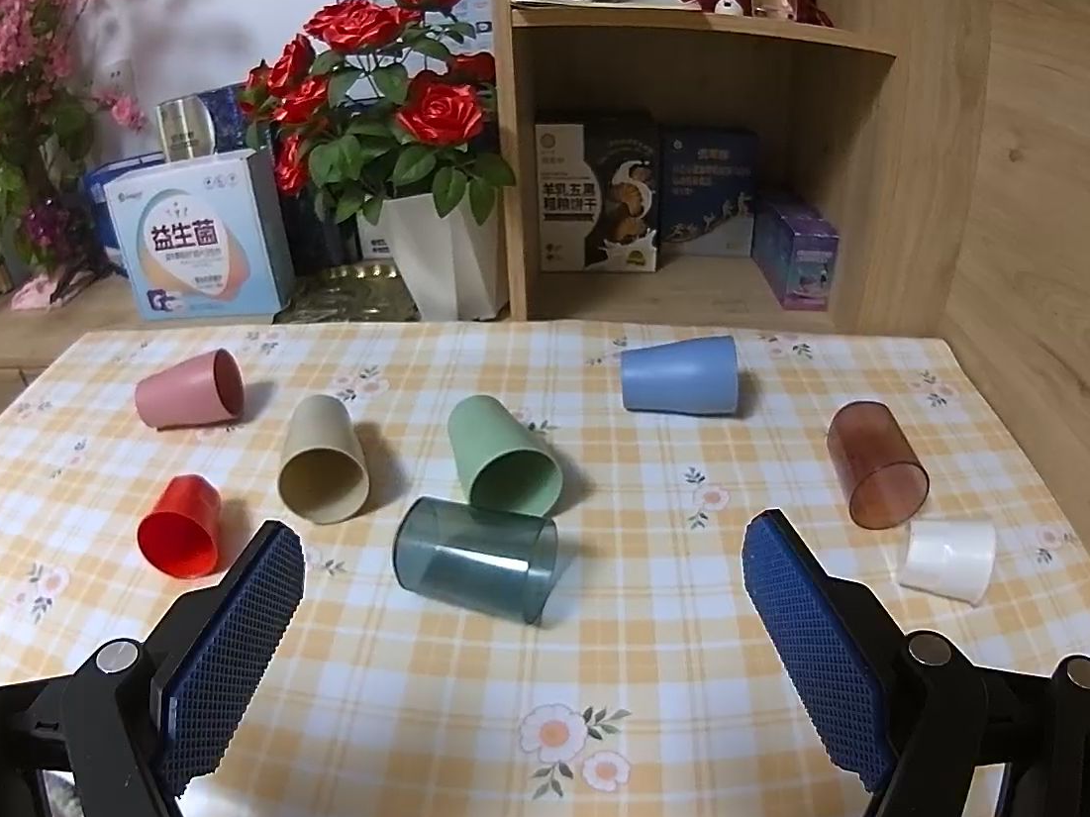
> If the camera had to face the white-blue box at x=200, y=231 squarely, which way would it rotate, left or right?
left
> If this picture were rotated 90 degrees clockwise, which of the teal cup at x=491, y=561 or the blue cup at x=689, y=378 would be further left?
the teal cup
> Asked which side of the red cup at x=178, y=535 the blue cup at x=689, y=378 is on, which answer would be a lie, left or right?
left
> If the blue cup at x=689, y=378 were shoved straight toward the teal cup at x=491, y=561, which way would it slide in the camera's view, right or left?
left
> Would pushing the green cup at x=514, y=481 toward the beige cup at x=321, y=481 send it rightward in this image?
no
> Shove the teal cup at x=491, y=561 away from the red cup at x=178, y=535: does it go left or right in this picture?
right
